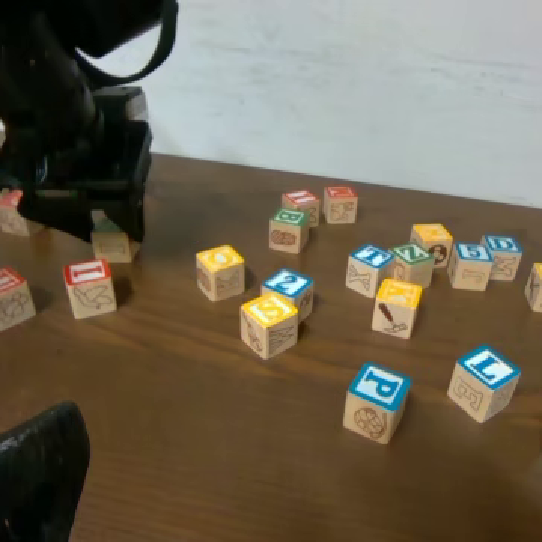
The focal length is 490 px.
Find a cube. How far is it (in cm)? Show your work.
Position in the image: (375, 401)
Edge pixels: (362, 434), (388, 371)
Size in pixels = sqrt((388 - 362)**2 + (434 - 371)**2) = 68 px
Actual size ~ 4.0 cm
Depth = focal length * actual size / size in pixels = 490 * 4.0 / 68 = 28.8 cm
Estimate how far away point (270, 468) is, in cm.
27.1
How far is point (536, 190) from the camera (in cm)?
58.9
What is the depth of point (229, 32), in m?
0.56
